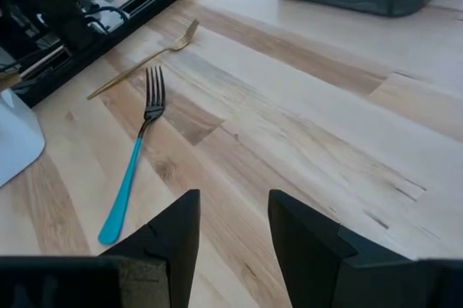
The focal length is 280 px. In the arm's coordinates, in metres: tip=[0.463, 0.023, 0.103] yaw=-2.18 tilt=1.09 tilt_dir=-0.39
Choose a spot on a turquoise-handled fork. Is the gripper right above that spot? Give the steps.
Turquoise-handled fork: at (136, 161)
Spot straight below the gripper: (285, 272)
Error right in the picture ≈ -0.130 m
Error up in the picture ≈ 0.122 m
Picture right, in the arm's axes = (cos(yaw), sin(yaw)) = (cos(-2.18), sin(-2.18)) = (-0.572, -0.820)
Picture up, in the arm's axes = (-sin(yaw), cos(yaw)) = (0.820, -0.572)
Move = error right * picture right + error up * picture up = -0.130 * (-0.572, -0.820) + 0.122 * (0.820, -0.572) = (0.174, 0.037) m
Goal = tip + move = (0.463, 0.023) + (0.174, 0.037) = (0.637, 0.060) m
Length of the move = sqrt(0.174^2 + 0.037^2) = 0.178 m
Lined up (within 0.02 m)? 0.178 >= 0.02, so no
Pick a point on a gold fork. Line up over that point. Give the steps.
Gold fork: at (143, 62)
Spot straight below the gripper: (285, 272)
Error right in the picture ≈ -0.145 m
Error up in the picture ≈ 0.297 m
Picture right, in the arm's axes = (cos(yaw), sin(yaw)) = (cos(-2.18), sin(-2.18)) = (-0.572, -0.820)
Picture up, in the arm's axes = (-sin(yaw), cos(yaw)) = (0.820, -0.572)
Move = error right * picture right + error up * picture up = -0.145 * (-0.572, -0.820) + 0.297 * (0.820, -0.572) = (0.326, -0.051) m
Goal = tip + move = (0.463, 0.023) + (0.326, -0.051) = (0.789, -0.028) m
Length of the move = sqrt(0.326^2 + (-0.051)^2) = 0.330 m
Lined up to begin with (within 0.02 m)? 0.330 >= 0.02, so no
